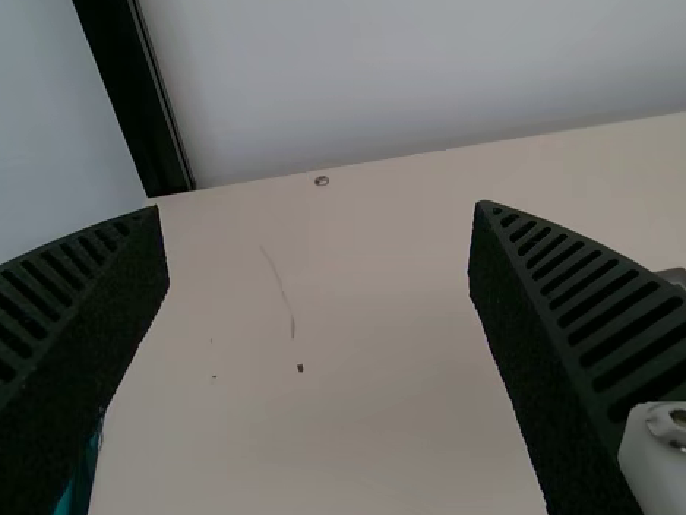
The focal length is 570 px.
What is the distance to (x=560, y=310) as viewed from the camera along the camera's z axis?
9.5cm

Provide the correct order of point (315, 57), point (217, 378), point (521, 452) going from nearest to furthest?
point (521, 452), point (217, 378), point (315, 57)

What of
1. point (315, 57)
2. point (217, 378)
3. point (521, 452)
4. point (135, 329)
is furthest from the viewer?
point (315, 57)

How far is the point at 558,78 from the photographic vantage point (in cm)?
57.0

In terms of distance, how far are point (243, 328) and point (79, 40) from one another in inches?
11.38

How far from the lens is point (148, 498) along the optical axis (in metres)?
0.34

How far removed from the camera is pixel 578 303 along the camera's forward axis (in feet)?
0.31

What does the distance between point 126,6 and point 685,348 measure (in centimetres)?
46.3

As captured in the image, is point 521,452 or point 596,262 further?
point 521,452

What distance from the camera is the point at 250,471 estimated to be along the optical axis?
347mm

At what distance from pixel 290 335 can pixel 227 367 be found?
48 mm

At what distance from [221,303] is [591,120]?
44.0 cm

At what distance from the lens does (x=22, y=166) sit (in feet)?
1.81

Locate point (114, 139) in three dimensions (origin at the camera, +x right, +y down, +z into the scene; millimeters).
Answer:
(-221, -114, 548)

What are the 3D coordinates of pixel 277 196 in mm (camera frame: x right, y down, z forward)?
(-60, -56, 525)

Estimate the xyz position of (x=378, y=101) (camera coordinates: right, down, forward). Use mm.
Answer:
(35, -155, 558)

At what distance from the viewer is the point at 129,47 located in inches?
17.82

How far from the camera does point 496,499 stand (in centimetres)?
32.3

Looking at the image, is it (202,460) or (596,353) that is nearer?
(596,353)

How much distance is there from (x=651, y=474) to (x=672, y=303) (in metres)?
0.04

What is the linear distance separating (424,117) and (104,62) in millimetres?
306

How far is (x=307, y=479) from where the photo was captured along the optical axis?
0.34m

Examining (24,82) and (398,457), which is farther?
(24,82)
